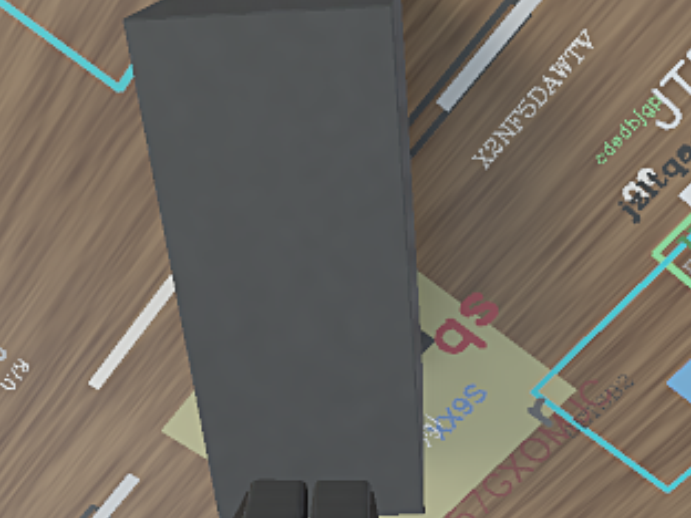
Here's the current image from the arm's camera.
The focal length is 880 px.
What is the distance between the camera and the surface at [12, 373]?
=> ~297 millimeters
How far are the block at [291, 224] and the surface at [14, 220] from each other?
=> ~121 millimeters
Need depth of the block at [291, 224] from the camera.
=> ~191 millimeters
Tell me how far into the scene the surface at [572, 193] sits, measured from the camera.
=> ~258 millimeters
